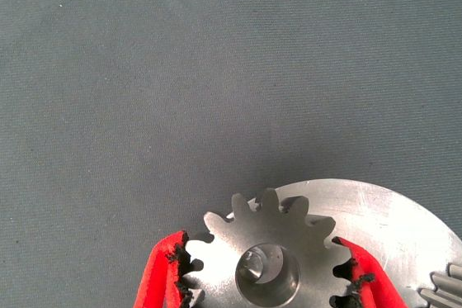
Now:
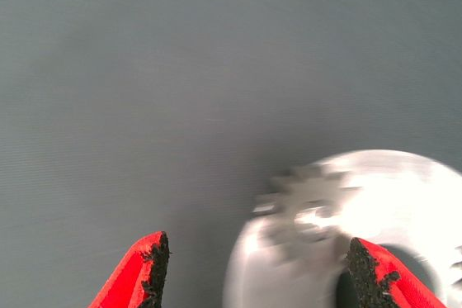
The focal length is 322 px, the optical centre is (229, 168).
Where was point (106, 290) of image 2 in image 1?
on the gripper
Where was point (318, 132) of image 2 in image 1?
[263, 159]
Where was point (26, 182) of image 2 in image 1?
out of view
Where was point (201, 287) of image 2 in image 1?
out of view
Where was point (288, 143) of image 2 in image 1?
[228, 172]
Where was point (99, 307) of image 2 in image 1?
on the gripper
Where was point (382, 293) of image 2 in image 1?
on the gripper
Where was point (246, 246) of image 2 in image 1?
hidden
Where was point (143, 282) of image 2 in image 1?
on the gripper
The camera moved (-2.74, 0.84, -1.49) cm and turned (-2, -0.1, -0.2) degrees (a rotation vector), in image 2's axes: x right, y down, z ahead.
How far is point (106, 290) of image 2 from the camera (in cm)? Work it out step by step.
In image 1: it moves with the camera, so can't triangulate
Estimated depth ≈ 7.0 cm
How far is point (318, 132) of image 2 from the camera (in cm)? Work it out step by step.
In image 1: (263, 159)
Lens distortion: small
Corrected for the turn = (263, 159) rotated by (2, 0.1, 0.2) degrees = (264, 148)
Parallax in x = 264 - 318 = -54 px
Pixels from centre = 264 - 229 = 35 px
Depth = (focal length * move right - pixels from centre * move ahead) / parallax = (322 * (-2.74) - 35 * (-1.49)) / (-54) = (-882.28 - (-52.15)) / (-54) = -830.13 / (-54) = 15.4 cm
